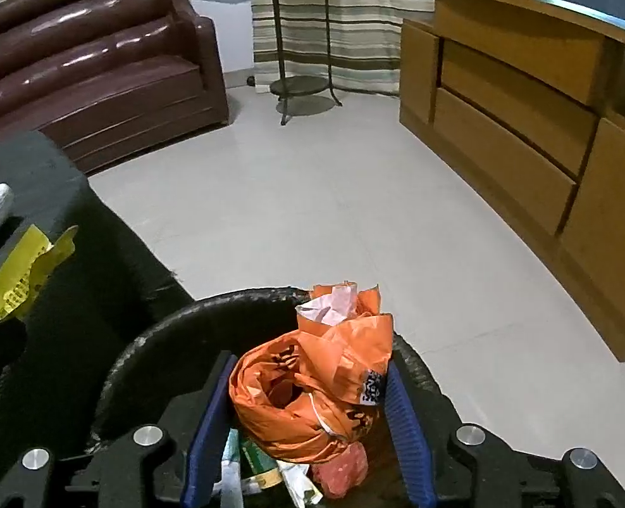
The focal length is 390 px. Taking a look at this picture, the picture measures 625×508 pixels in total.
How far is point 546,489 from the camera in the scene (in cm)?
5.6

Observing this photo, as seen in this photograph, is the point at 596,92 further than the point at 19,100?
No

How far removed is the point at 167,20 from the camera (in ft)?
5.444

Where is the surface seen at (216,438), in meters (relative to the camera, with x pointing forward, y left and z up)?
(0.083, 0.023, -0.043)

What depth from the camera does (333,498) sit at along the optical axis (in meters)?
0.263

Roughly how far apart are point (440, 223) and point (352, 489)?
3.107ft

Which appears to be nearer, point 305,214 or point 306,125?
point 305,214

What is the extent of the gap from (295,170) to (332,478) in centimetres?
121.1

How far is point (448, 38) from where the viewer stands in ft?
3.300

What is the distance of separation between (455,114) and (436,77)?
15.8cm

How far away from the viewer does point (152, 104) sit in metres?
1.477

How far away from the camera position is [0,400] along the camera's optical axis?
133 mm

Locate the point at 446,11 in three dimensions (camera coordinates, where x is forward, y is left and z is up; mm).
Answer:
(960, -399, 729)

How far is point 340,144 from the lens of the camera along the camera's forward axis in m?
1.495

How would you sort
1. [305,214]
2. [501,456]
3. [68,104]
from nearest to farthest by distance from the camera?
[501,456] → [305,214] → [68,104]

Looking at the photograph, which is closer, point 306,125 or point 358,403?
point 358,403

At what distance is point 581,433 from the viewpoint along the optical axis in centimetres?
58.5

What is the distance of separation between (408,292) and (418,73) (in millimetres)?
855

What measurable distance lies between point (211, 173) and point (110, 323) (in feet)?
3.997

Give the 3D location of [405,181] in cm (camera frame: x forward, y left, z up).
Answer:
(128.1, -31.4, 24.5)

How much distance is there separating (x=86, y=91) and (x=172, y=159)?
55.9 centimetres

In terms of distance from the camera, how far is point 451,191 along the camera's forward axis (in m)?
1.214

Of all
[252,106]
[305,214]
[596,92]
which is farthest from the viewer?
[252,106]
